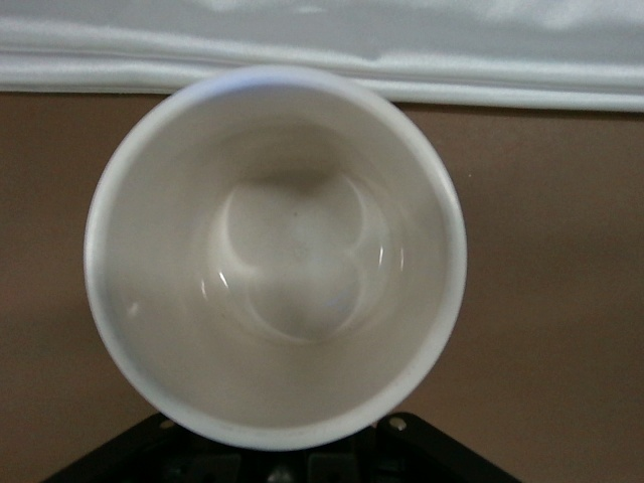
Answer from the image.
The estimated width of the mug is 8.4 cm.
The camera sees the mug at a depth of 16.6 cm.
